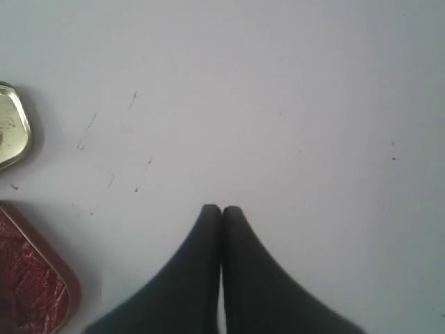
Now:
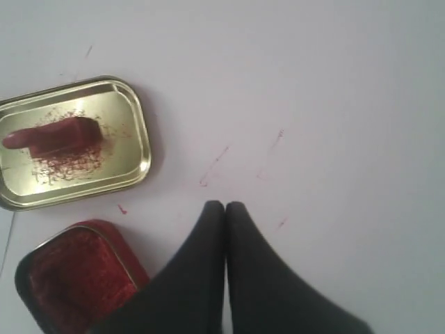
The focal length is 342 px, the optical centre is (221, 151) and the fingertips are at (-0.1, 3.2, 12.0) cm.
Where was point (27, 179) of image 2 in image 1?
out of view
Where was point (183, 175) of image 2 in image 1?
[62, 145]
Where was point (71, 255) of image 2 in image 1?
out of view
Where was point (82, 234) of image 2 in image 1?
out of view
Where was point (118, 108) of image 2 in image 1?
[3, 106]
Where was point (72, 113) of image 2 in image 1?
out of view
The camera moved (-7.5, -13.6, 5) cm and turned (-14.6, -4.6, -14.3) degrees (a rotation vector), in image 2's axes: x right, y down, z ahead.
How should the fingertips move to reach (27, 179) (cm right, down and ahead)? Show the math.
In image 1: out of view, so can't triangulate
Estimated depth ≈ 27.0 cm
Right of the camera = (x − centre x) × depth / focal length = (27 − 221) × 27.0 / 342 = -15.3 cm
Down from the camera = (y − centre y) × depth / focal length = (179 − 151) × 27.0 / 342 = 2.2 cm
Offset = (right, down, depth) − fingertips = (-15.3, 2.2, 27.0) − (-0.1, 3.2, 12.0) = (-15.2, -1.0, 15.0) cm
Between the fingers? no
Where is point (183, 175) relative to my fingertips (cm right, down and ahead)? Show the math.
In image 1: (62, 145)
Lens distortion: small
Corrected for the turn = (62, 145) rotated by (14.6, 4.6, 14.3) degrees = (104, 21)
Disparity in y = 21 − 175 = -154 px
Pixels from centre = 21 − 151 = -130 px
Depth = (focal length × move down − pixels from centre × move ahead) / disparity = (342 × (-13.6) − (-130) × 5) / (-154) = (-4651.2 − (-650)) / (-154) = -4001.2 / (-154) = 26.0 cm
Right of the camera = (x − centre x) × depth / focal length = (183 − 221) × 26.0 / 342 = -2.9 cm
Down from the camera = (y − centre y) × depth / focal length = (175 − 151) × 26.0 / 342 = 1.8 cm
Offset = (right, down, depth) − fingertips = (-2.9, 1.8, 26.0) − (-0.1, 3.2, 12.0) = (-2.8, -1.4, 14.0) cm
Between the fingers? no
